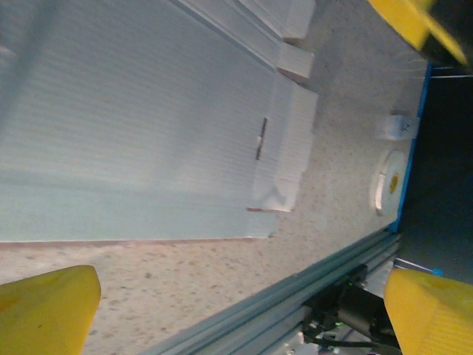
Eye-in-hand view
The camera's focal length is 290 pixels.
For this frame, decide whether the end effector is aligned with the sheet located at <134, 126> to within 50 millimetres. no
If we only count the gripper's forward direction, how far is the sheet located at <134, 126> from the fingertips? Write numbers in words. one hundred six millimetres
